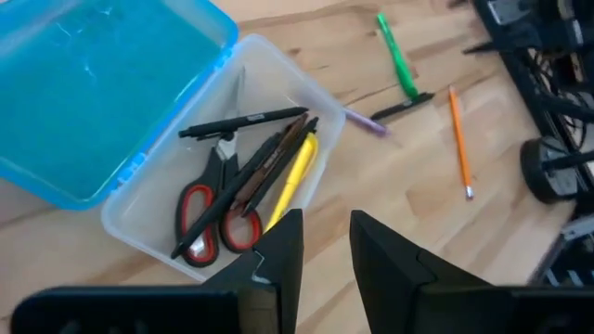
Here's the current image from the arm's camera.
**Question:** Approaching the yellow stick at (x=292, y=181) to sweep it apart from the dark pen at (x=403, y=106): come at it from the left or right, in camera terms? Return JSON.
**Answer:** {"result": "right"}

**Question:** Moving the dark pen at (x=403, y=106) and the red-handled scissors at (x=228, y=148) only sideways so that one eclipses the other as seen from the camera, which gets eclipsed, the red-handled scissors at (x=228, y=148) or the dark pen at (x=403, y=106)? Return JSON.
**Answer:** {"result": "the dark pen"}

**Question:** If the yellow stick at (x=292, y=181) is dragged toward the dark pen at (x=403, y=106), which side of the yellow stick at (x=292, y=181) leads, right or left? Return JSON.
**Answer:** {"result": "right"}

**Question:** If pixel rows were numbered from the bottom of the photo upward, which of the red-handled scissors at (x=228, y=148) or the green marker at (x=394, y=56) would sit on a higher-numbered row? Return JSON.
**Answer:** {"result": "the green marker"}

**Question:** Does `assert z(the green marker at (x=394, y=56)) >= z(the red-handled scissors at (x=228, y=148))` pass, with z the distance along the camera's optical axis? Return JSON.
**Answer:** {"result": "yes"}

